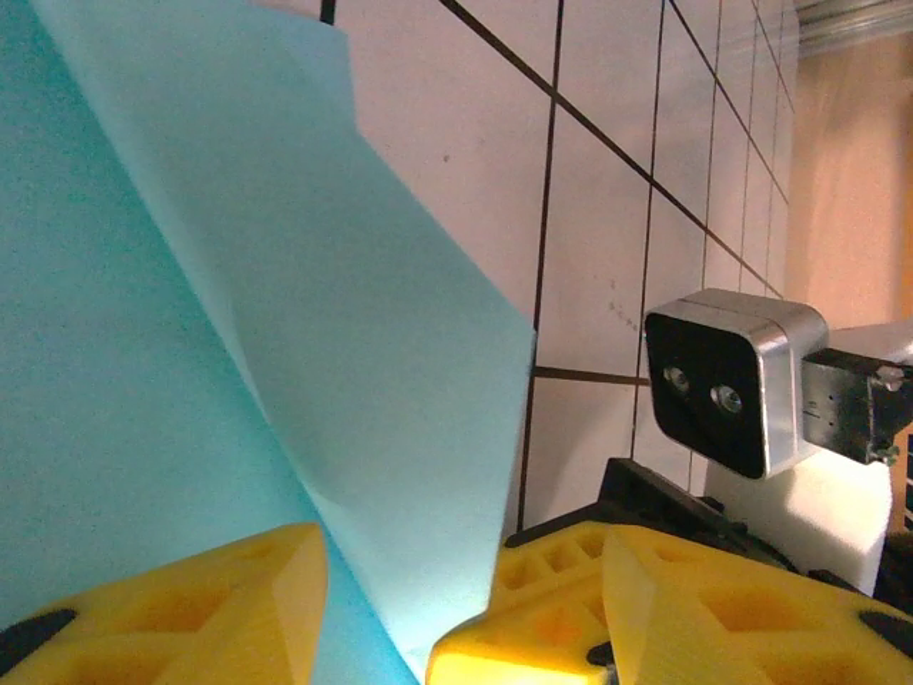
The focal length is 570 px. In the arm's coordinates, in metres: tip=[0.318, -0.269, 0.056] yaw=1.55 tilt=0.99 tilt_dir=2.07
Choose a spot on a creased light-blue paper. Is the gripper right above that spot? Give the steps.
Creased light-blue paper: at (223, 163)
Going straight down, the gripper lands at: (309, 505)
Offset right in the picture ≈ -0.015 m
Offset up in the picture ≈ 0.069 m
Picture right, in the arm's axes = (cos(yaw), sin(yaw)) = (cos(1.55), sin(1.55)) = (0.021, 1.000)
Picture up, in the arm's axes = (-sin(yaw), cos(yaw)) = (-1.000, 0.021)
Move = offset right × picture right + offset up × picture up = -0.015 × (0.021, 1.000) + 0.069 × (-1.000, 0.021) = (-0.069, -0.014) m
Target = tip + move = (0.318, -0.269) + (-0.069, -0.014) = (0.249, -0.283) m
Distance to move = √((-0.069)² + (-0.014)²) = 0.070 m
Lined up (within 0.02 m)? 0.070 ≥ 0.02, so no
